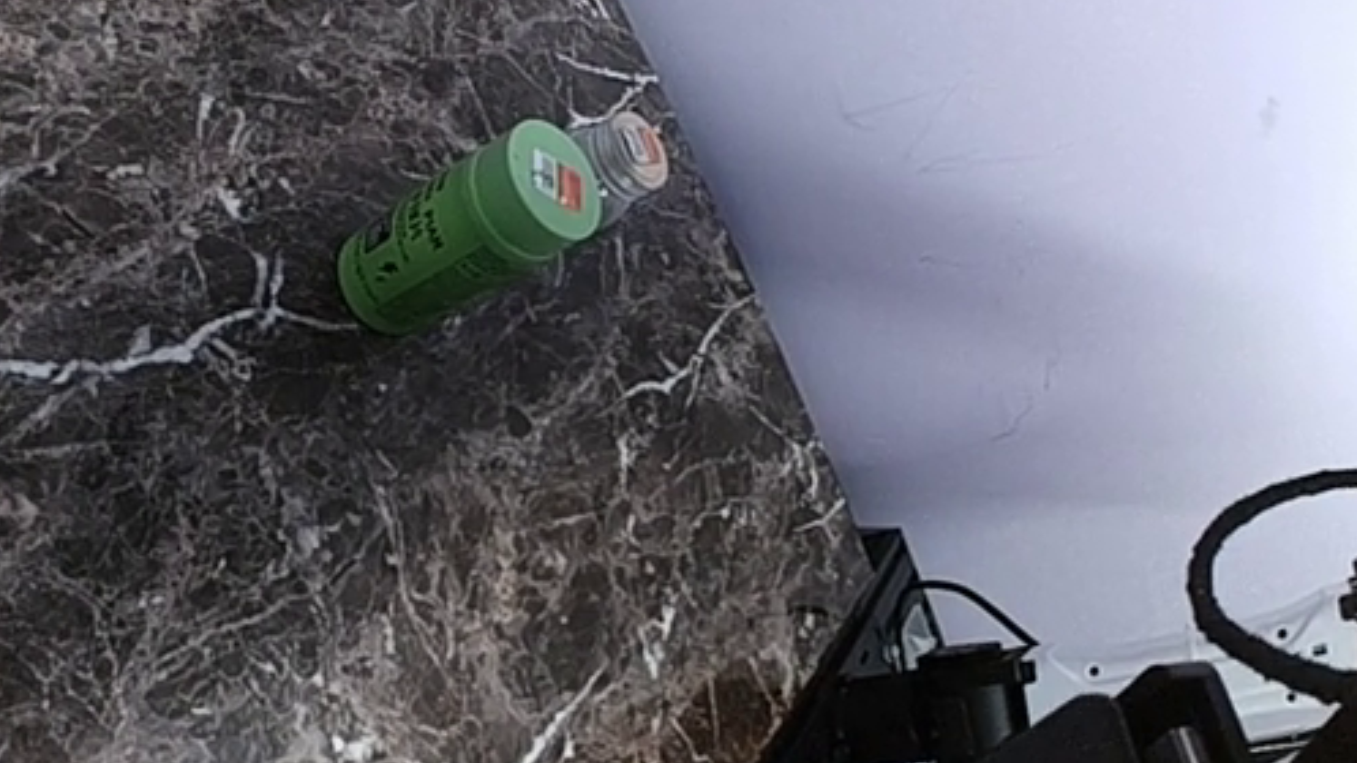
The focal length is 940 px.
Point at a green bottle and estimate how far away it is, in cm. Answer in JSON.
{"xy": [513, 205], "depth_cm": 31.5}
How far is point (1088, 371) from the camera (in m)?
0.651
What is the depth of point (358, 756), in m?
0.327
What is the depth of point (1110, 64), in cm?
54.5
